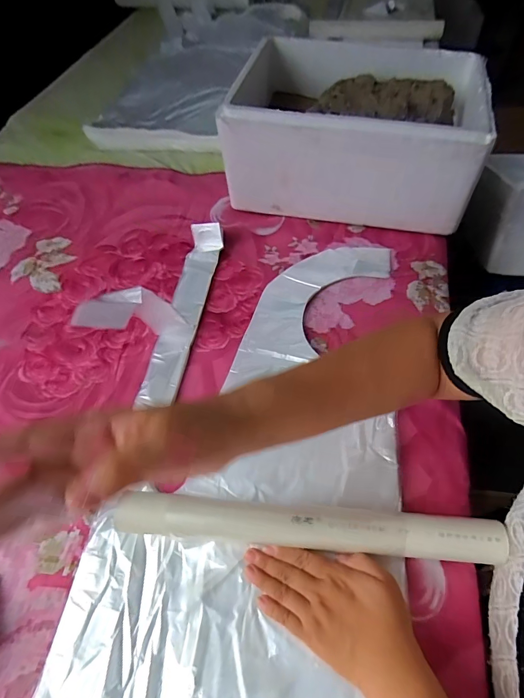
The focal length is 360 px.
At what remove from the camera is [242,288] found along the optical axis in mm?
561

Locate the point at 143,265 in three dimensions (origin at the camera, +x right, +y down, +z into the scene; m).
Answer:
(-0.178, -0.122, 0.604)

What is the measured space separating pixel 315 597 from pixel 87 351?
410mm

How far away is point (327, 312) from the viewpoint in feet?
1.705

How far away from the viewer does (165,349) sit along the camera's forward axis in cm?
49.9

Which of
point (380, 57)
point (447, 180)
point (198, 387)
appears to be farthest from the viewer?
point (380, 57)

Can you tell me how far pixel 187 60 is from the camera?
904 millimetres

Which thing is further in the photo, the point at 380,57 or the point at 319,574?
the point at 380,57

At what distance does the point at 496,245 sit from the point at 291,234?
387 millimetres

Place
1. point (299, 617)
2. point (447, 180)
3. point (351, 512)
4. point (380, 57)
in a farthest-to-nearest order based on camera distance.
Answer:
1. point (380, 57)
2. point (447, 180)
3. point (351, 512)
4. point (299, 617)

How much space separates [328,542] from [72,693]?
0.798 ft

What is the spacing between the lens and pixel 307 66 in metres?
0.676

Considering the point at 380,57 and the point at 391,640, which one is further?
the point at 380,57

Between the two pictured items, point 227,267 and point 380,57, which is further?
point 380,57

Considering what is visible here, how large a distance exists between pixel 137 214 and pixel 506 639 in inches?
29.25

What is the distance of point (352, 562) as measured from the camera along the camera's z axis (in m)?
0.304

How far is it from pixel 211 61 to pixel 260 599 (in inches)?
40.98

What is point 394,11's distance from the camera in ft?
3.828

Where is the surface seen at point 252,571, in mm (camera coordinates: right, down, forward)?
(-8, 210, 323)

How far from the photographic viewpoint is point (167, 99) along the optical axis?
806 mm

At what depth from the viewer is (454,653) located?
26.9 cm

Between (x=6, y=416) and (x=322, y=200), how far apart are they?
1.731ft

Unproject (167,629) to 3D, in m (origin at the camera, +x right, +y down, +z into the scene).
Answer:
(-0.084, 0.252, 0.309)
